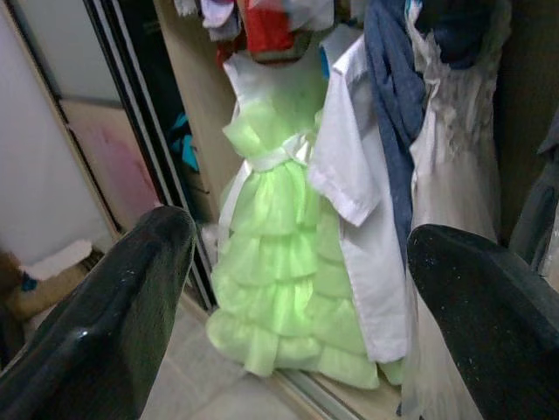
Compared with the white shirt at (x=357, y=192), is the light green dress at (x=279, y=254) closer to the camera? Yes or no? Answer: no
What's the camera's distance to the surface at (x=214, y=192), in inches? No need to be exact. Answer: Estimated at 39 in.
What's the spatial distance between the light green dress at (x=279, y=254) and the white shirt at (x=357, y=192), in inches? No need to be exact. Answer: Approximately 10 in.
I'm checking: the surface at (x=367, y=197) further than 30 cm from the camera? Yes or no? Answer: yes
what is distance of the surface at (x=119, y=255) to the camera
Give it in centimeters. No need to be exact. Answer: Estimated at 7 cm.
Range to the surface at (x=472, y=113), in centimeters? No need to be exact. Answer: The surface at (x=472, y=113) sits about 50 cm away.
